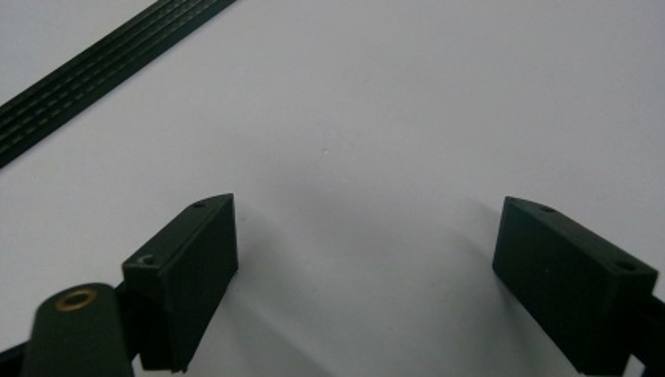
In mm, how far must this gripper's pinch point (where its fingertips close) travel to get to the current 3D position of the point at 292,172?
27

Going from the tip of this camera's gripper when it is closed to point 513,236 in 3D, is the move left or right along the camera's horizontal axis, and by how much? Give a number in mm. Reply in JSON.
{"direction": "right", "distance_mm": 35}

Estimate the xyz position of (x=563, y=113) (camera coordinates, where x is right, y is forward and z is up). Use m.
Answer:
(0.092, 0.134, 0.029)

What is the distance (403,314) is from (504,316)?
29 mm

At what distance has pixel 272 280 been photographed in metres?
0.10

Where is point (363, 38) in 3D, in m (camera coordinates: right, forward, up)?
(0.014, 0.154, 0.068)

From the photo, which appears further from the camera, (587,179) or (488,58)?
(488,58)

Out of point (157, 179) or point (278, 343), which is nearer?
point (278, 343)

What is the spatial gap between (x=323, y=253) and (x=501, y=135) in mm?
81

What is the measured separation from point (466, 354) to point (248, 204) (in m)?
0.08

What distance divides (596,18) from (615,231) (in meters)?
0.12

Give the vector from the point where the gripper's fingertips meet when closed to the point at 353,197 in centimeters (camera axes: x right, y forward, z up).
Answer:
(-0.1, 0.3, 0.4)

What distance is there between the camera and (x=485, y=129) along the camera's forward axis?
5.11 inches

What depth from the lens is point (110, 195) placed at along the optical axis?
0.375ft

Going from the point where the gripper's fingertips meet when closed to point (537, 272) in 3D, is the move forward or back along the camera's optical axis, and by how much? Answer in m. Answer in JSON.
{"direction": "back", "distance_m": 0.038}

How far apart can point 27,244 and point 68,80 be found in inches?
2.66

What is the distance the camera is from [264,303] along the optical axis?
9.9 cm

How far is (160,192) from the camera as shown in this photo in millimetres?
115

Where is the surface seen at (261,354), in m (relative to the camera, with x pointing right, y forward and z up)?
(-0.019, 0.093, -0.045)

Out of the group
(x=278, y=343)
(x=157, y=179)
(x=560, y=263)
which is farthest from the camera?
(x=157, y=179)

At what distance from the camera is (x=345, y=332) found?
0.10 m

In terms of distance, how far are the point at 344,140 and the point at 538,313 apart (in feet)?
0.26

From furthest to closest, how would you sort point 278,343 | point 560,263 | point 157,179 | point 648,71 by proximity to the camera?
1. point 648,71
2. point 157,179
3. point 278,343
4. point 560,263

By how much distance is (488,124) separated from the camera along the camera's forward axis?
131 mm

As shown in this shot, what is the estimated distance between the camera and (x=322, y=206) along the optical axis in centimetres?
11.4

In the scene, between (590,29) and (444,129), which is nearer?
(444,129)

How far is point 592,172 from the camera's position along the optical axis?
0.398 ft
